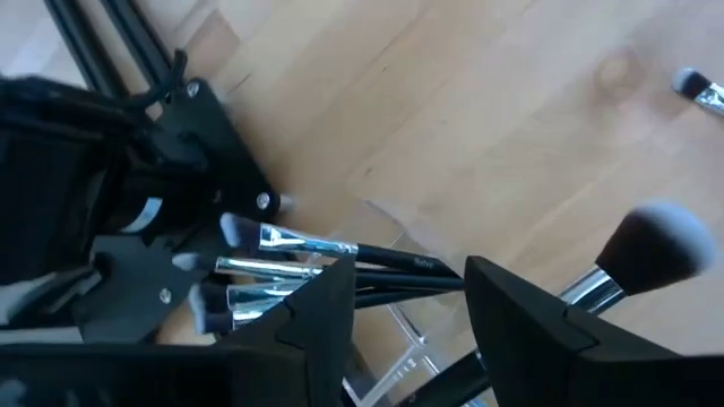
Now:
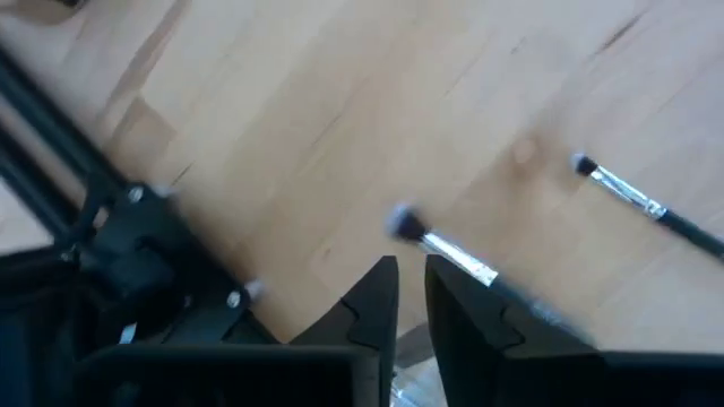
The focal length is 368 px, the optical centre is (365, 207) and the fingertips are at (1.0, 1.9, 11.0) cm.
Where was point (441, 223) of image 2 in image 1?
[501, 150]
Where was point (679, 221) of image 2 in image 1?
out of view
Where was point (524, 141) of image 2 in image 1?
[614, 60]
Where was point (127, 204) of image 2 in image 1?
[183, 96]
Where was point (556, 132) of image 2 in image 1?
[655, 51]
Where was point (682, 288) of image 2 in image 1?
out of view
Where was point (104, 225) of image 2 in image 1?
[158, 119]
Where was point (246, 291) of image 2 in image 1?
[277, 196]
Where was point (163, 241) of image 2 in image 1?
[208, 140]
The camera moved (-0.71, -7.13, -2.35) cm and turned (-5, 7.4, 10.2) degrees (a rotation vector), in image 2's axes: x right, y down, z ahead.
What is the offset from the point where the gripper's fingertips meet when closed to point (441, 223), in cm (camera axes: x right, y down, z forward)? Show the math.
Same point in image 1: (501, 150)
Lens distortion: small
Corrected for the turn = (501, 150) rotated by (5, -7.4, -10.2) degrees = (437, 101)
Shift in y = 101 - 223 = -122 px
Pixels from centre = 101 - 207 = -106 px
Depth = (focal length * move down - pixels from centre * move ahead) / shift = (368 * (-7.13) - (-106) * (-2.35)) / (-122) = (-2623.84 - 249.1) / (-122) = -2872.94 / (-122) = 23.5 cm
Right of the camera = (x - centre x) * depth / focal length = (441 - 365) * 23.5 / 368 = 4.9 cm
Down from the camera = (y - centre y) * depth / focal length = (223 - 207) * 23.5 / 368 = 1.0 cm
From the fingertips = (right, down, depth) - fingertips = (4.9, 1.0, 23.5) - (1.0, 1.9, 11.0) = (3.9, -0.9, 12.5) cm
Between the fingers? no
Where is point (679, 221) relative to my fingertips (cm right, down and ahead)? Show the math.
Same point in image 1: out of view, so can't triangulate
Estimated depth: about 19.3 cm
Right of the camera: about 16.7 cm
Down from the camera: about 0.7 cm
From the fingertips = (right, down, depth) - fingertips = (16.7, 0.7, 19.3) - (1.0, 1.9, 11.0) = (15.7, -1.2, 8.3) cm
Between the fingers? no
